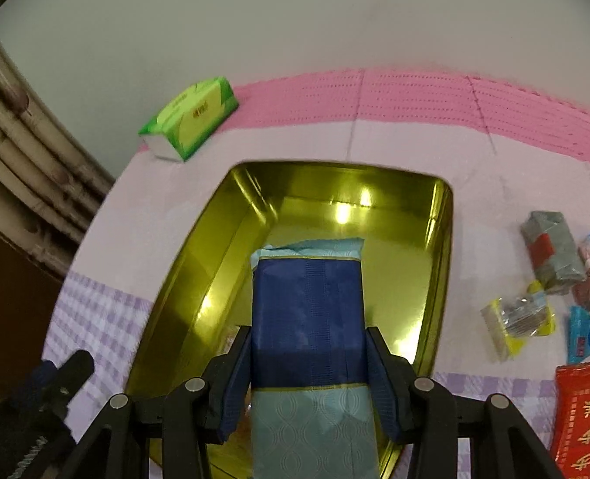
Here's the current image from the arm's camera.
Query: Determine the distance from the surface at <423, 188> to the surface at <514, 314>.
Result: From the surface at <423, 188> to the surface at <514, 314> it is 4.1 inches.
Query: What's the distance from my viewpoint to the surface at <514, 314>?
Result: Seen from the camera, the surface at <514, 314> lies at a depth of 4.7 inches.
Query: closer to camera: the surface at <423, 188> or the surface at <306, 310>?
Result: Out of the surface at <423, 188> and the surface at <306, 310>, closest to the camera is the surface at <306, 310>.
Query: Estimate depth: the surface at <160, 291>.
Result: The distance from the camera to the surface at <160, 291> comes out to 6.7 inches.
